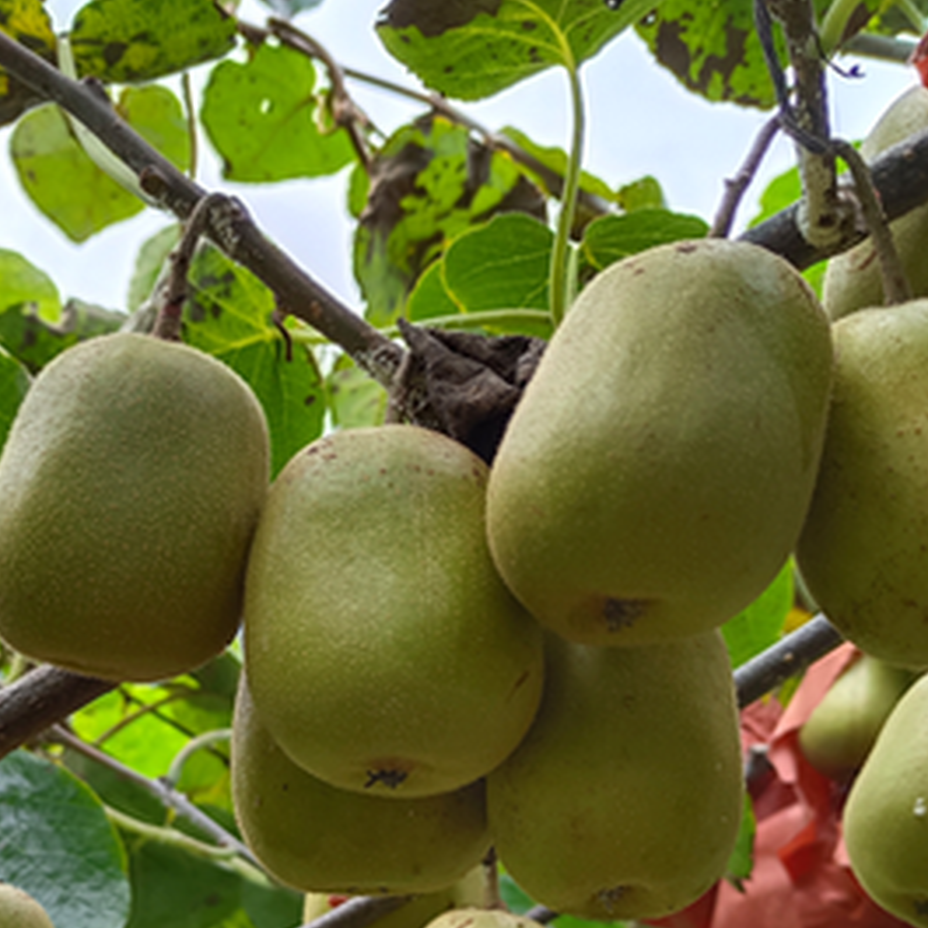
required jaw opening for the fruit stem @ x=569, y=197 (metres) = 0.003
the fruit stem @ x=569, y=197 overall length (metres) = 0.046
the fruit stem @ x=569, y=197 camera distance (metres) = 0.366
